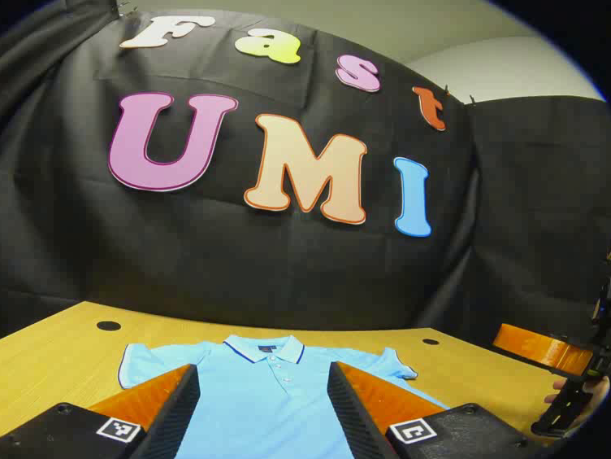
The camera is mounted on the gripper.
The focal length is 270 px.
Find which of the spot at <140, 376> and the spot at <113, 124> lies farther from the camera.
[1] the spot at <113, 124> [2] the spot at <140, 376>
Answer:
[1] the spot at <113, 124>
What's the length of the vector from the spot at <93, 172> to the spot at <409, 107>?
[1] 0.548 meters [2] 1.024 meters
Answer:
[2] 1.024 meters
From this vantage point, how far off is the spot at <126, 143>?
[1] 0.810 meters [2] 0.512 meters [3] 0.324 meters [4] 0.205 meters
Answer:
[2] 0.512 meters
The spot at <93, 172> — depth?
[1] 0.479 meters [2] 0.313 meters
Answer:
[1] 0.479 meters
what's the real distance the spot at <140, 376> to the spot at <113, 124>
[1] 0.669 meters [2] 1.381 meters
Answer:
[1] 0.669 meters
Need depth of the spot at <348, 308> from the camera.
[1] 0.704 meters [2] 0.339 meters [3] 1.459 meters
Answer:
[1] 0.704 meters
